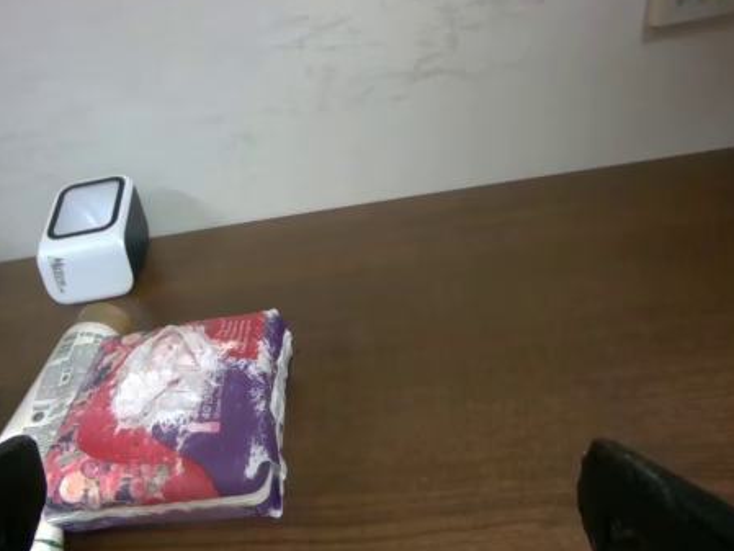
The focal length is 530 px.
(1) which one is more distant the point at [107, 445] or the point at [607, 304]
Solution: the point at [607, 304]
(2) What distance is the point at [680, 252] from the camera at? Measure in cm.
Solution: 45.7 centimeters
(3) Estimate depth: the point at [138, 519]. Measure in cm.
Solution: 25.5 centimeters
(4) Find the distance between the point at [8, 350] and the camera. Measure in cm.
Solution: 44.6 centimeters
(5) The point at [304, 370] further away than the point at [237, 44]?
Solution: no
